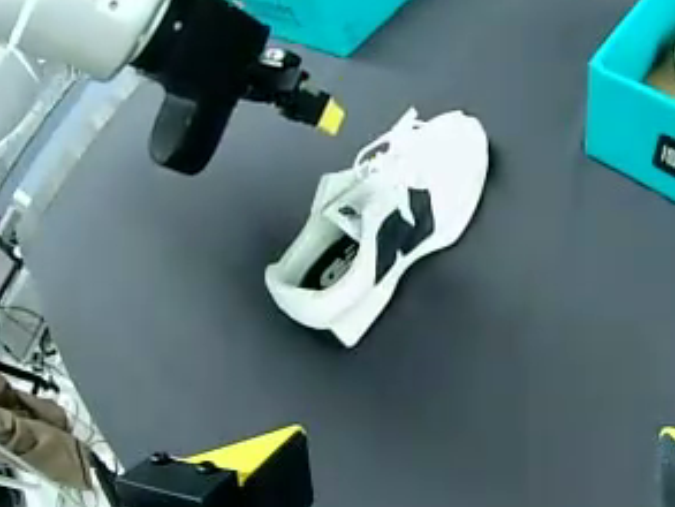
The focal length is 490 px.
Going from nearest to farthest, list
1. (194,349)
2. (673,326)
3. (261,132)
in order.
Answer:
(673,326), (194,349), (261,132)

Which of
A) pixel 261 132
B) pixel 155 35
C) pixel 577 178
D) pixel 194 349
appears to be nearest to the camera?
pixel 155 35

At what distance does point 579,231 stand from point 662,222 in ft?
0.299

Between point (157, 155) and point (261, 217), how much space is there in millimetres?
313

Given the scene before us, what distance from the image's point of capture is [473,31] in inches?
24.90

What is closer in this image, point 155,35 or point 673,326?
point 155,35

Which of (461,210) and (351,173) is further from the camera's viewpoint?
(461,210)

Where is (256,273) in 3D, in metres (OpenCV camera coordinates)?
(-0.101, 0.024, 0.599)

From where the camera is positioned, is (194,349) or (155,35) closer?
(155,35)

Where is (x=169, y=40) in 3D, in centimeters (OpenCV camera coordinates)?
(-11.2, -12.7, 26.8)

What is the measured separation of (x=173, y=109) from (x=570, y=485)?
0.443 meters

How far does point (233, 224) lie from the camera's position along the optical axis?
2.133 ft

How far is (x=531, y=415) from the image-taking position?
1.312ft

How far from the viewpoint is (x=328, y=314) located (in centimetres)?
46.0

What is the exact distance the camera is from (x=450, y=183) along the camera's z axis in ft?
1.595

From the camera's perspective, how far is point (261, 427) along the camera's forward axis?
51.4cm

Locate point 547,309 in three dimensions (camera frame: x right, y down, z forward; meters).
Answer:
(0.200, 0.055, 0.432)

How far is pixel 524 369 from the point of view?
1.378ft

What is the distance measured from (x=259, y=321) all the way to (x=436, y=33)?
47.3 cm

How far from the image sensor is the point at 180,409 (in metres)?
0.571

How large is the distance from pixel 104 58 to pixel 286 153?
425mm

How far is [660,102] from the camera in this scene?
0.333 m

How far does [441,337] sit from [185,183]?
478 millimetres
